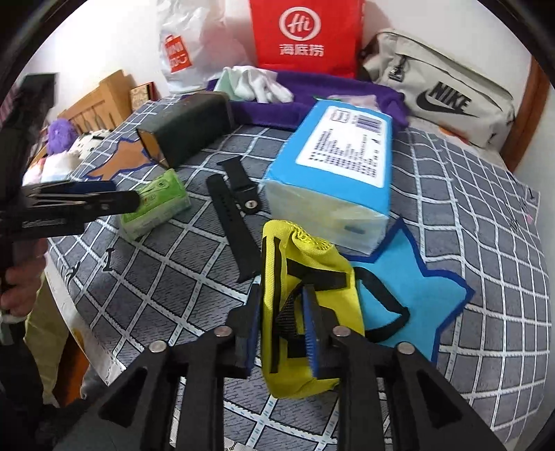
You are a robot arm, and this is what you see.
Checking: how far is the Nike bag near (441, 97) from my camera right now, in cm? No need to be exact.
about 26 cm
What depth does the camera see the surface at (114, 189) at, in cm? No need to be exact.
about 18 cm
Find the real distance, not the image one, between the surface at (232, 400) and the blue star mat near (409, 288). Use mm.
about 154 mm
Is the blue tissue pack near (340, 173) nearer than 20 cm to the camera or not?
yes
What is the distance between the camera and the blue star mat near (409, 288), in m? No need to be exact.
about 0.14 m
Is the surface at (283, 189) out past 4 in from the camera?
yes
